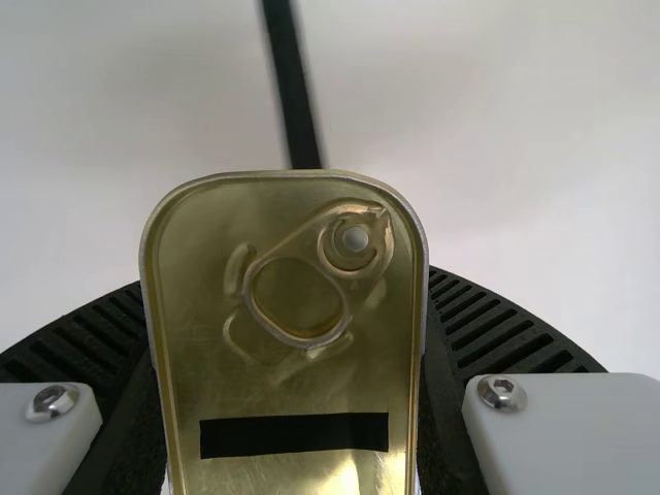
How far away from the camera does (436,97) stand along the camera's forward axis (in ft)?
0.702

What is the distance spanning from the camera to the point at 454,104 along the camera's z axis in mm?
214

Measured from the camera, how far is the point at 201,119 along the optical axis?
0.705ft

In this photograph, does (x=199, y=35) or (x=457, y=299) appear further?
(x=199, y=35)

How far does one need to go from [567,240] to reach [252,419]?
0.666 feet

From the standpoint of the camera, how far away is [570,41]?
21.2 centimetres

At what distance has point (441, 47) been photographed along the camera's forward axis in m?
0.212

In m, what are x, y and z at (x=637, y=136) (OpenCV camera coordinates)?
(0.165, -0.059, 0.215)

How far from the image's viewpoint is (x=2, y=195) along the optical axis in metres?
0.218

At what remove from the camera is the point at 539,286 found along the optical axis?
22.1 centimetres

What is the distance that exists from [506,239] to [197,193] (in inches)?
7.40

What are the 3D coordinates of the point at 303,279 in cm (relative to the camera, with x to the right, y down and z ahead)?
(-0.5, 0.6, 7.8)

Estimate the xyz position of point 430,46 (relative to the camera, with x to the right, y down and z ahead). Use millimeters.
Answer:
(53, -106, 212)

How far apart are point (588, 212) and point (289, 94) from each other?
173 mm

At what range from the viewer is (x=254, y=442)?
0.083 m

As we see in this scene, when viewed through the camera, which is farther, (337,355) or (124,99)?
(124,99)

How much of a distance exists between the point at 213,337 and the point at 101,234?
0.175 m

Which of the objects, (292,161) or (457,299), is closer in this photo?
(457,299)

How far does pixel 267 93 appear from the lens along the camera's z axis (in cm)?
21.4

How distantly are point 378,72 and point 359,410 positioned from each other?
182 mm

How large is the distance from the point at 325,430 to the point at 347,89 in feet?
0.586
